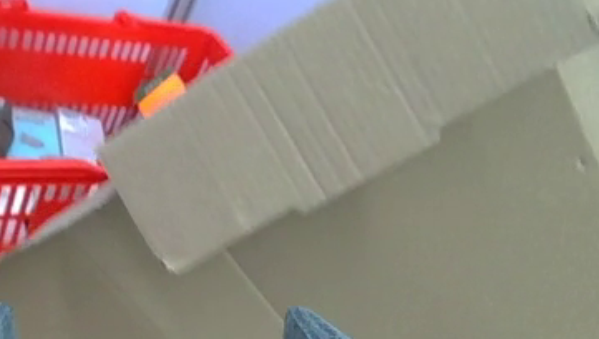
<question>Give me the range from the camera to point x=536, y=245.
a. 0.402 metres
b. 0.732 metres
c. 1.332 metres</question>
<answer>a.</answer>
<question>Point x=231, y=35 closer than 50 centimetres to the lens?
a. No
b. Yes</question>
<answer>a.</answer>
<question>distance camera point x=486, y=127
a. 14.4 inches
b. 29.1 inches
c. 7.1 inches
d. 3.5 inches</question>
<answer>a.</answer>
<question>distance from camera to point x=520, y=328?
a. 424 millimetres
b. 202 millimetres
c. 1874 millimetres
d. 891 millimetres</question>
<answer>a.</answer>
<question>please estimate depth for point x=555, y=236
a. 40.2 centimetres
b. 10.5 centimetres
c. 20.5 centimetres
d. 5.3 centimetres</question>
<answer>a.</answer>
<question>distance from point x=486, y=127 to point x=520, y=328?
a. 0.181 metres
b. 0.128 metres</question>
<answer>b.</answer>
